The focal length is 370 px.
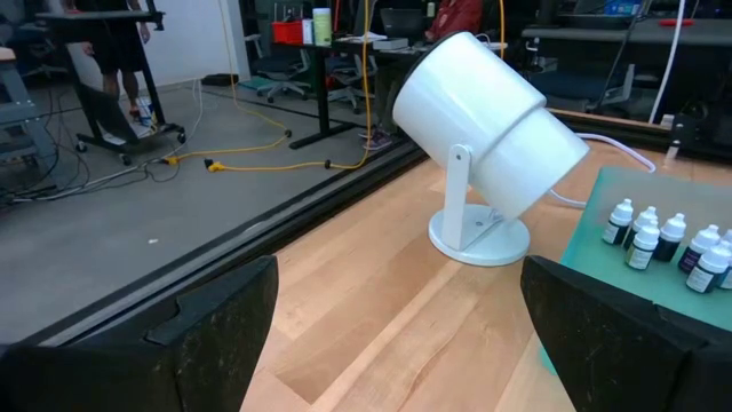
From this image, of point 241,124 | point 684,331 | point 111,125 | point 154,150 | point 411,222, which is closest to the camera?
point 684,331

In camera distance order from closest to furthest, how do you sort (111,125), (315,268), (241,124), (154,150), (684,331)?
(684,331), (315,268), (111,125), (154,150), (241,124)

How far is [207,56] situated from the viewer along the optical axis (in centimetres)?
401.4

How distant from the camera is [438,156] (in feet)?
1.117

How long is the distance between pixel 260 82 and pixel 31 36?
1.851m

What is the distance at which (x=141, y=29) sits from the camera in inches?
107.04

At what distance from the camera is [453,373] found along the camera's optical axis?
0.845 ft

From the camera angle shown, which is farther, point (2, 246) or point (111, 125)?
point (111, 125)

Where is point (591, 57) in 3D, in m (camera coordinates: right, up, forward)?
(0.665, 0.454, 1.094)

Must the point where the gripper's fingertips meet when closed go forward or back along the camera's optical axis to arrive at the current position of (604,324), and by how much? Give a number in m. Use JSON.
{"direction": "back", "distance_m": 0.036}

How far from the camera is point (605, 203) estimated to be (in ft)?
1.281

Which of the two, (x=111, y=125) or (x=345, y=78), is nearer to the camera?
(x=111, y=125)

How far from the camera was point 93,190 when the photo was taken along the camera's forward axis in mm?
2321

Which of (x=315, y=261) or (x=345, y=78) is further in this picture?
(x=345, y=78)

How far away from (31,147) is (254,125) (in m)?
1.509

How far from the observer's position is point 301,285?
13.30 inches

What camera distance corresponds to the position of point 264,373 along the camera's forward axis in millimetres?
259

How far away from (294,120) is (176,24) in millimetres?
1709

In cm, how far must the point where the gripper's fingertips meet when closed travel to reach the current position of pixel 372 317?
20.6

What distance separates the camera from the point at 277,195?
2.222 metres

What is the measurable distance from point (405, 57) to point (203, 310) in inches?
80.46

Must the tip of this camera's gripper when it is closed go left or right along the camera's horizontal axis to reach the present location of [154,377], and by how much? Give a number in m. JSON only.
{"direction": "left", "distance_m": 0.043}

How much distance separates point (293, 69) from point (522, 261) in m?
3.734

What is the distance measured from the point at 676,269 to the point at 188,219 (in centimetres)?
209.8

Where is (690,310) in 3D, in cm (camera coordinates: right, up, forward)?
(26.7, -8.4, 30.5)

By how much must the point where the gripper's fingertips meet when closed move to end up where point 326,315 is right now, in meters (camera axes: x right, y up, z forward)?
(-0.045, -0.068, 0.196)

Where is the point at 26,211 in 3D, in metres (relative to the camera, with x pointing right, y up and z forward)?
(-1.982, -0.006, 2.121)
